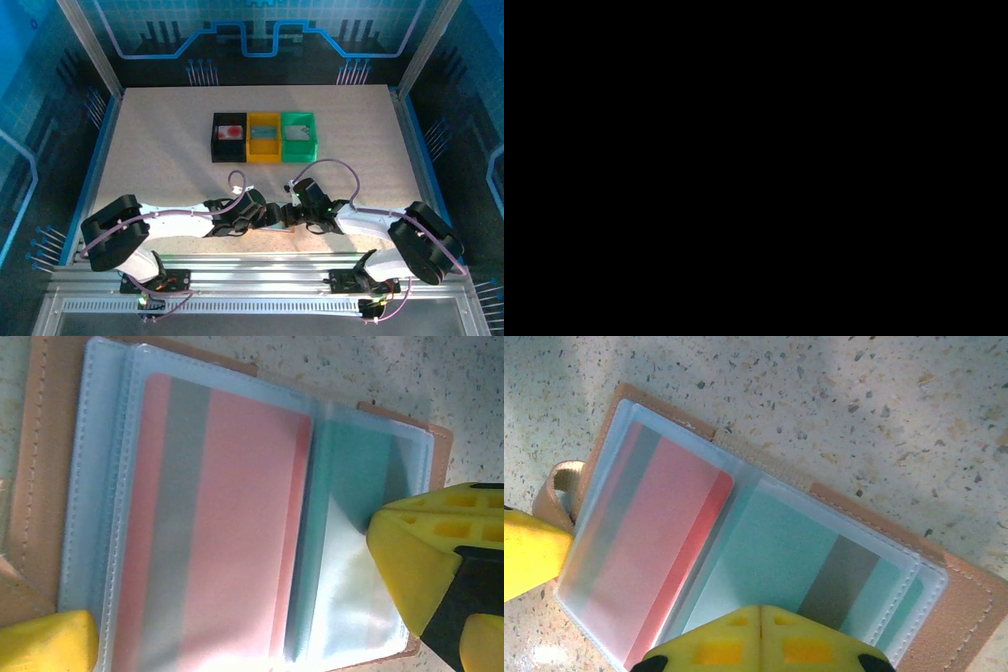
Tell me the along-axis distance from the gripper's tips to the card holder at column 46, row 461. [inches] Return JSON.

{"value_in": 0.7}

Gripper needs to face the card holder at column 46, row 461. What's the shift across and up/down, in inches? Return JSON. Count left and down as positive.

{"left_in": 2.3, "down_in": -1.6}

